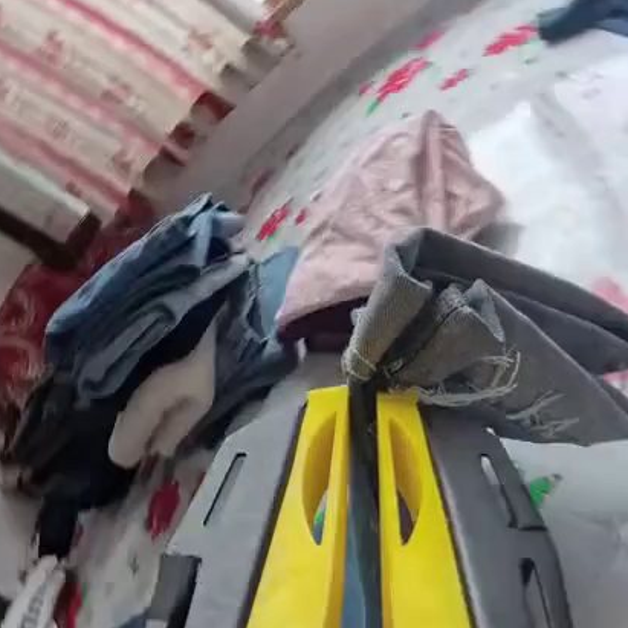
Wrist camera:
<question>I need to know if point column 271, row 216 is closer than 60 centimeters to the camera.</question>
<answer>no</answer>
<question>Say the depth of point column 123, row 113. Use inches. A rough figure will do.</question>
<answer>The depth is 74 inches.</answer>
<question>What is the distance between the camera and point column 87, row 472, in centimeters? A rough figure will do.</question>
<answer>Close to 102 centimeters.</answer>
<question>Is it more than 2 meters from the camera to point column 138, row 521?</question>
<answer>no</answer>
